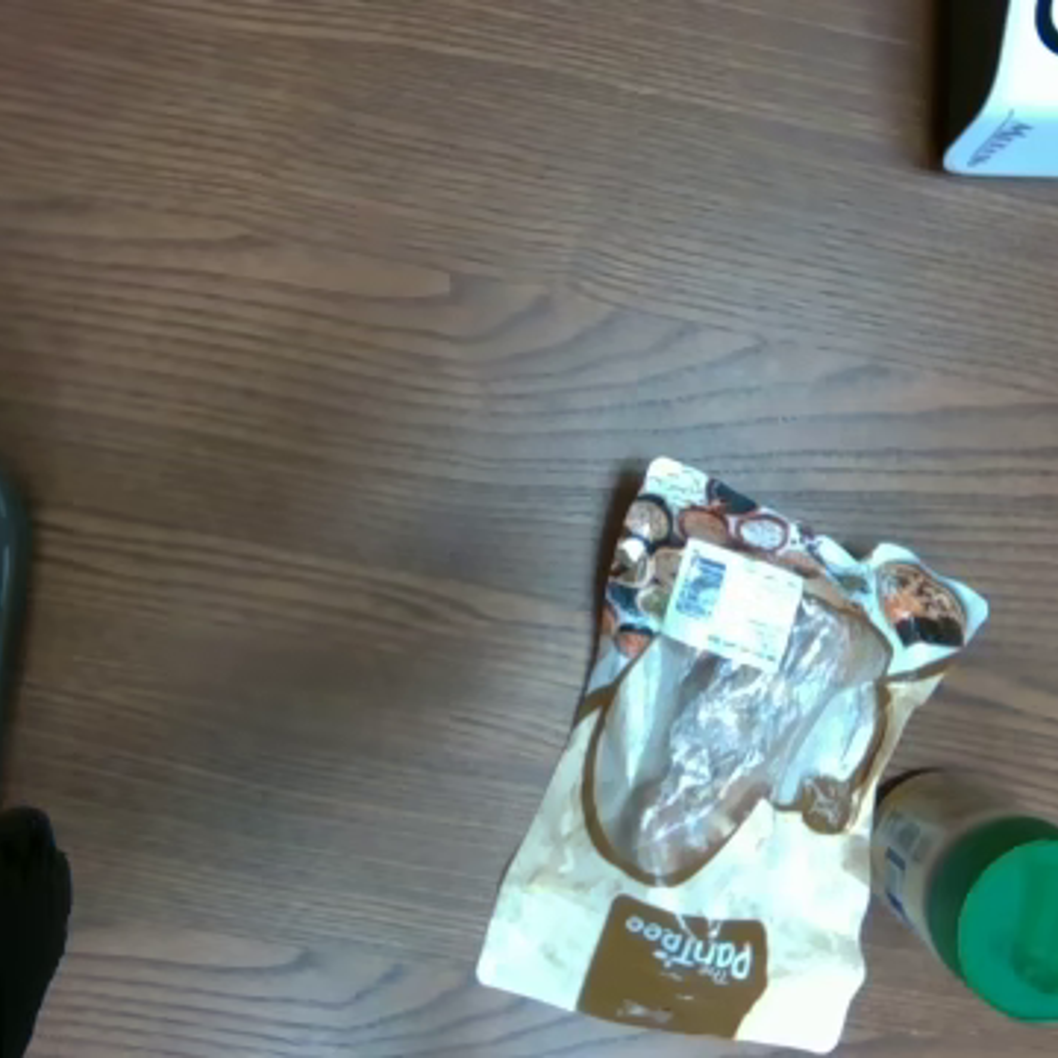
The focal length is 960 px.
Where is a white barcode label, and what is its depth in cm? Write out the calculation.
Location: (730, 618)
Opposite edges: (675, 587), (792, 626)
Apparent size = √((792 − 675)² + (626 − 587)²) = 123 px
True size ≈ 4.9 cm
Depth = focal length × true size ÷ apparent size = 960 × 4.9 ÷ 123 = 38.2 cm
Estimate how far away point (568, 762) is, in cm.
39.7
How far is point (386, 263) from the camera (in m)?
0.39
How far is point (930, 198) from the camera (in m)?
0.40
